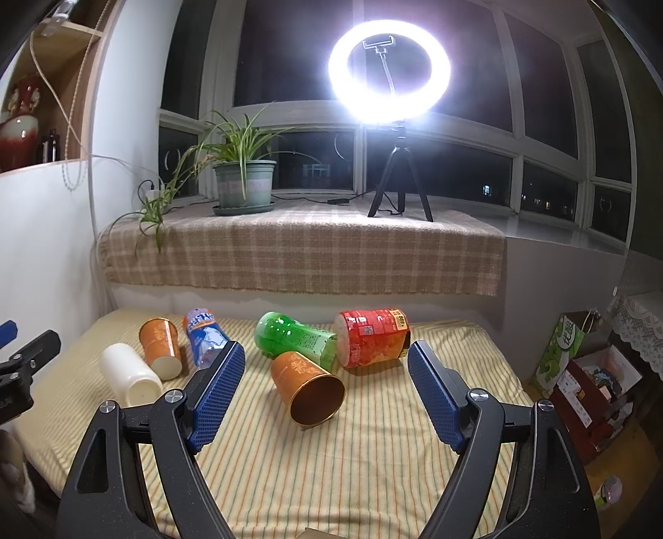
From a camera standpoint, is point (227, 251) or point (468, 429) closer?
point (468, 429)

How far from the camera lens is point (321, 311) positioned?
0.489 metres

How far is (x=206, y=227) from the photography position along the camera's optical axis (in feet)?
1.441

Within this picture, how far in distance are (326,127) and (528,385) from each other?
50.67 inches

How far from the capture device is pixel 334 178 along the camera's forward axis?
45.45 inches

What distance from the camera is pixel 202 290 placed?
489 mm

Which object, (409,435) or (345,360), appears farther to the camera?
(345,360)

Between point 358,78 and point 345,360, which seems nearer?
point 345,360

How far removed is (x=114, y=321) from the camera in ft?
1.438

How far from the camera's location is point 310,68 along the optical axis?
3.039 ft

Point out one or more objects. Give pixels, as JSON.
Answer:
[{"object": "orange paper cup", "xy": [308, 390]}]

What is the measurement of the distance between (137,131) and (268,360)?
0.770m

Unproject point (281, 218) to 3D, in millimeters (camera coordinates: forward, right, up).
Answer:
(468, -86, 108)

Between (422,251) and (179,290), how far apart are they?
50.4cm

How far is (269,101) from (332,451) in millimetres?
1312

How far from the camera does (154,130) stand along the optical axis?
1.992 feet

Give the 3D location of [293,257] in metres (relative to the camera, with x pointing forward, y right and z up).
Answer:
(0.450, -0.059, 0.033)

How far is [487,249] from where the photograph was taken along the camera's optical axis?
42.7 cm
